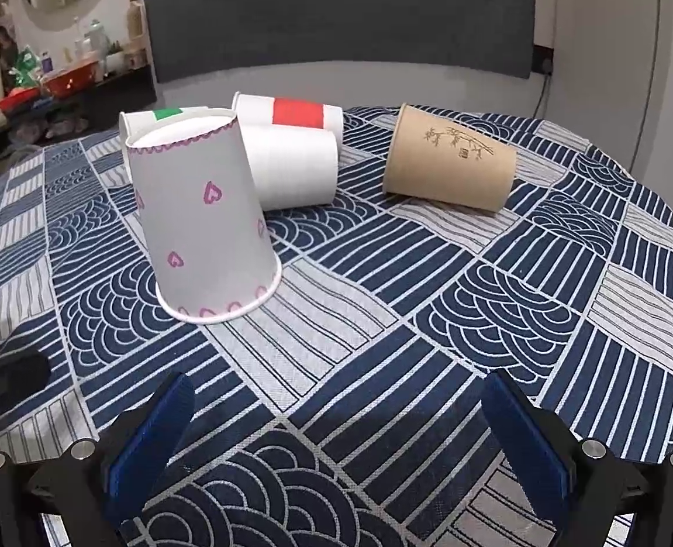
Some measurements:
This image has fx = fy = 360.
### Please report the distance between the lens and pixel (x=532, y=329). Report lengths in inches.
Approximately 6.4 in.

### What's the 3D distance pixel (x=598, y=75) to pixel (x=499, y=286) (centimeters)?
Approximately 81.0 cm.

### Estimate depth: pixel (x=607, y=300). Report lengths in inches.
Approximately 6.9 in.

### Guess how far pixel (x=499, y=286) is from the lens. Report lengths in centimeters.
Approximately 18.6 cm.

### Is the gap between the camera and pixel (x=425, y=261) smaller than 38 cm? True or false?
True.

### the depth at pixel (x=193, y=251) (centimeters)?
Approximately 15.0 cm.

